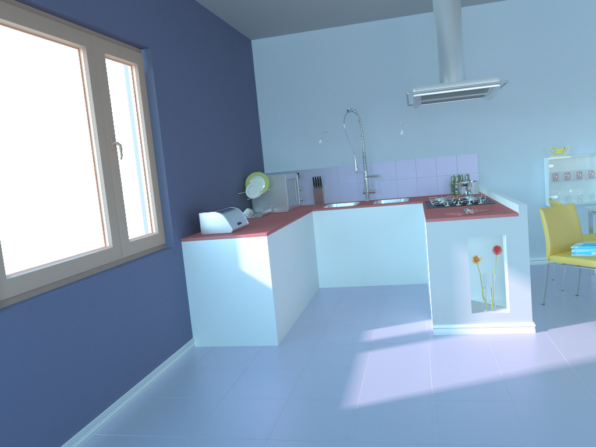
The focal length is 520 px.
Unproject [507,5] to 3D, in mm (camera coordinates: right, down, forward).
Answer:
(1939, -2020, 4784)

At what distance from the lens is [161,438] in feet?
7.64

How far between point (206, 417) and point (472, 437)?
1.22 m

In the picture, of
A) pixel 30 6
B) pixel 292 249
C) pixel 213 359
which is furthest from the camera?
pixel 292 249

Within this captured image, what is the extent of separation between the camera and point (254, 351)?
11.0 feet

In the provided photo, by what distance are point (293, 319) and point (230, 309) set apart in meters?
0.58

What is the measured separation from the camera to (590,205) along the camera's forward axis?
15.9 ft

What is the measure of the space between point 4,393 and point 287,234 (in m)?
2.23

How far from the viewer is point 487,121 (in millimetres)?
4947

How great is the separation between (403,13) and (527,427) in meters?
3.96

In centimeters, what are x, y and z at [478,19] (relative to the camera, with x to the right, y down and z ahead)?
(170, -192, 485)

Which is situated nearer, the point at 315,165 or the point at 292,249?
the point at 292,249

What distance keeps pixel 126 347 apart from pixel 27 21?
1.64 m

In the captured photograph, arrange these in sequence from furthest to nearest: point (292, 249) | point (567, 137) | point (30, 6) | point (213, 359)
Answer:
point (567, 137), point (292, 249), point (213, 359), point (30, 6)

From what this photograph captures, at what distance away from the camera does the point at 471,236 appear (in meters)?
3.21

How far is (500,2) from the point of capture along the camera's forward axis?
4.79 metres

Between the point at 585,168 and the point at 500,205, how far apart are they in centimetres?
157

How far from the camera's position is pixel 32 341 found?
210 centimetres

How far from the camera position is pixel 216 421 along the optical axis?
8.00 ft

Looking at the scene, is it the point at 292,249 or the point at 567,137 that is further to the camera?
the point at 567,137

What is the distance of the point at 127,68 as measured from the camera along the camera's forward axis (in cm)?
328

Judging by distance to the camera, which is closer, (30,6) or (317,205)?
(30,6)

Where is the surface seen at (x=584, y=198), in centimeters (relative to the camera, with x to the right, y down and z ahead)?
(261, -23, 470)
